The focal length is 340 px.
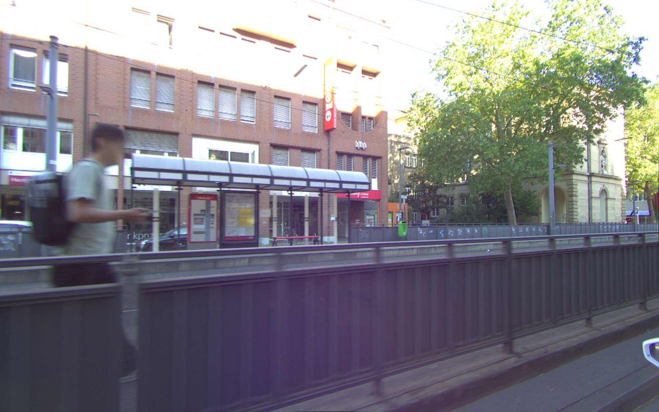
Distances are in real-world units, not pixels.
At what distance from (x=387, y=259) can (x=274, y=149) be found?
1419 centimetres

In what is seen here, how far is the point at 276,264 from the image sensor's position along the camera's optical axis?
10.4 meters

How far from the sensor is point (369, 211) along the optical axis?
31003 millimetres

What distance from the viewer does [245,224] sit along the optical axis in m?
12.7

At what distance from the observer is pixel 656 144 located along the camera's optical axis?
41927 millimetres

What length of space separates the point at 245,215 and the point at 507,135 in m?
26.5

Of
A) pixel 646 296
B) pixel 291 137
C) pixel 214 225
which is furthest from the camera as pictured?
pixel 291 137

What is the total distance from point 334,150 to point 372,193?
4720 millimetres

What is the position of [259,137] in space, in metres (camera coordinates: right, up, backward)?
(-4.81, 4.51, -22.35)

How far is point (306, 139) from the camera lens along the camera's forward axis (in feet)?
79.1

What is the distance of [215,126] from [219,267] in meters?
13.5

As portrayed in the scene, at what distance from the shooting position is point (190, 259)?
378 inches

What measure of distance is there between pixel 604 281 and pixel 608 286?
0.10m

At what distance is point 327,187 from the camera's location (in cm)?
1369

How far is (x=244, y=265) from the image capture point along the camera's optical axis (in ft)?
33.2

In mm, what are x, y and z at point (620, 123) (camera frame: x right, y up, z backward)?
(40485, 11451, -47364)

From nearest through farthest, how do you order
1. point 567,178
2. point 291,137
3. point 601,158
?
point 291,137 → point 567,178 → point 601,158

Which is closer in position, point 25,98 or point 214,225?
point 214,225

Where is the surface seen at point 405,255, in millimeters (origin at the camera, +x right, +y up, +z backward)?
(2772, -1721, -12805)

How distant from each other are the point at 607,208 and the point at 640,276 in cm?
4543

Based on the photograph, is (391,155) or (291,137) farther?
(391,155)

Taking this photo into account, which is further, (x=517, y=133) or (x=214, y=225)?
(x=517, y=133)

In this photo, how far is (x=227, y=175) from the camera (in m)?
10.8
